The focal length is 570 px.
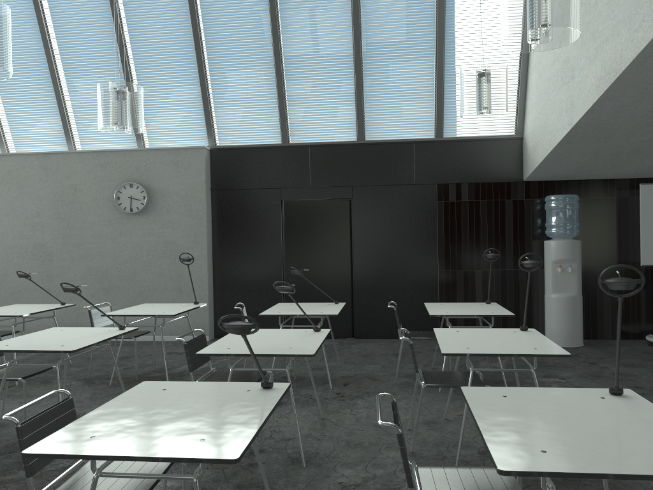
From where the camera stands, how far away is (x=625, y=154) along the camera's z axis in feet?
19.5

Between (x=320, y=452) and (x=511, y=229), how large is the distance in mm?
4524

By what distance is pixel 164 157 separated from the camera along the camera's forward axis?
24.2 feet

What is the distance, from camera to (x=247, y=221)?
294 inches

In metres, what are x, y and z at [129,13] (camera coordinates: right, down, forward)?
(-2.47, -2.90, 7.10)

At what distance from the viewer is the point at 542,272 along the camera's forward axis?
23.1 ft

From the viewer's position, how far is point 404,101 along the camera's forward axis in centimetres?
712

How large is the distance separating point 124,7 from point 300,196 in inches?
127

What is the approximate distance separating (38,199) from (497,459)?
746cm

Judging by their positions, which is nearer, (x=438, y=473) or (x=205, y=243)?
(x=438, y=473)

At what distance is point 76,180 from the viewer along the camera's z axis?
7521 millimetres

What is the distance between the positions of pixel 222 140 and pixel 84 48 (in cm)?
210

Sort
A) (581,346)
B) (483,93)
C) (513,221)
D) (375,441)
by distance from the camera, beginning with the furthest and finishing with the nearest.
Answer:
(513,221) > (581,346) > (483,93) > (375,441)

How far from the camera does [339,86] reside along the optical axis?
713cm

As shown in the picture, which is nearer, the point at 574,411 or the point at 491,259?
the point at 574,411

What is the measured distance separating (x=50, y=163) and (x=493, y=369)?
659 cm

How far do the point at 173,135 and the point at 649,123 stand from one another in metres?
5.55

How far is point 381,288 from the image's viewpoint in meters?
7.29

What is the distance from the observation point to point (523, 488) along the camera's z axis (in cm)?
296

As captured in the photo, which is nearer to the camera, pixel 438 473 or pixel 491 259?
pixel 438 473

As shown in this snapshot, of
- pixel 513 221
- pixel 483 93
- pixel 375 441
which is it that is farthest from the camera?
pixel 513 221

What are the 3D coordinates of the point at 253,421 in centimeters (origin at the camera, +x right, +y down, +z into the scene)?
(-26, 64, 205)

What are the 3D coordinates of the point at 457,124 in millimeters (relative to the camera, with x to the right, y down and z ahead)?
(1655, -1518, 7143)
